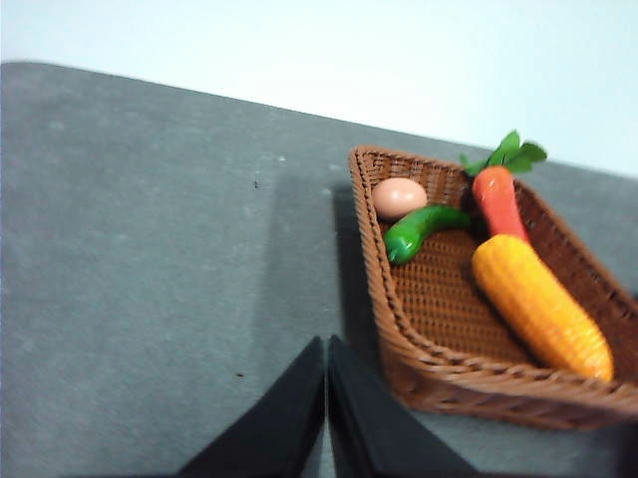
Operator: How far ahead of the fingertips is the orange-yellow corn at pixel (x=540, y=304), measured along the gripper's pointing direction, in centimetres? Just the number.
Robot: 17.2
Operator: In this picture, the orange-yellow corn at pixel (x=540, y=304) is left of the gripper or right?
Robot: right
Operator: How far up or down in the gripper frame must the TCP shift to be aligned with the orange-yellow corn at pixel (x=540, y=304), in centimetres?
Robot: 8.0 down
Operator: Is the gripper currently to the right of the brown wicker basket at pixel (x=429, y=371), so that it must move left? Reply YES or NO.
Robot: NO.
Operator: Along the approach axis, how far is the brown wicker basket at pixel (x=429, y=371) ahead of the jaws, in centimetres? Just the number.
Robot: 7.7
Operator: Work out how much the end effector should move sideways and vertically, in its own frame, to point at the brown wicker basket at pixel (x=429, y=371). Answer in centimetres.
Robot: 4.8 right; 6.5 down
